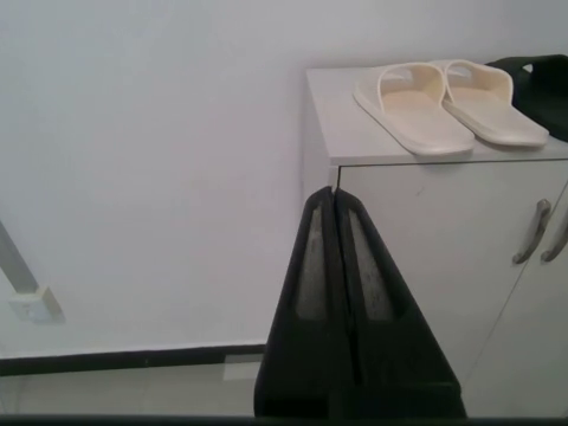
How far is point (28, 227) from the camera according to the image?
2.622 feet

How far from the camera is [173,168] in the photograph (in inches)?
29.18

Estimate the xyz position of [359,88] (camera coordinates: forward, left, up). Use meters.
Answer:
(0.500, -0.098, 0.163)

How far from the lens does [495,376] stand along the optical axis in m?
0.707

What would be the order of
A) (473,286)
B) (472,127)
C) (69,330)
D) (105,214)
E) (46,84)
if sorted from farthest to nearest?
(69,330) > (105,214) > (46,84) > (473,286) > (472,127)

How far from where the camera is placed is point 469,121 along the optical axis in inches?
16.86

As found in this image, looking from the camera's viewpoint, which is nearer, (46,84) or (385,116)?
(385,116)

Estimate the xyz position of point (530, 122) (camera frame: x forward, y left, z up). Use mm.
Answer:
(416, -276, 101)

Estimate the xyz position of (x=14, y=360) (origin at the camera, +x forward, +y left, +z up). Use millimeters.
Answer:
(1036, 716, -392)

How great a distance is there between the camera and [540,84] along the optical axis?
1.690 ft

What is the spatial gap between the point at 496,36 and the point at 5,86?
830mm

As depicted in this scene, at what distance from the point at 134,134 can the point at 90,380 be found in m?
0.752

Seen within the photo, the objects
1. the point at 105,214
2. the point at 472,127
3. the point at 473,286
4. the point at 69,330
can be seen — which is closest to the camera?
the point at 472,127

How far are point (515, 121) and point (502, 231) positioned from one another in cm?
14.0

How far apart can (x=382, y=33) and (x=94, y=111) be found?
507 mm

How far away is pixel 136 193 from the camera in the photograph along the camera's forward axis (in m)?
0.768

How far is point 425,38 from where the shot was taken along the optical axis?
2.114 feet

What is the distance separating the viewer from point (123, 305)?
95.5 centimetres

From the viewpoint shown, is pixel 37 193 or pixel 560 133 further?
pixel 37 193

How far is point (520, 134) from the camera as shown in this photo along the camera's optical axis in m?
0.392

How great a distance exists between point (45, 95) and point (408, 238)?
2.040 feet

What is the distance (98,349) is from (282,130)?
2.609ft

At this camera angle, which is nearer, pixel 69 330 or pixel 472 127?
pixel 472 127
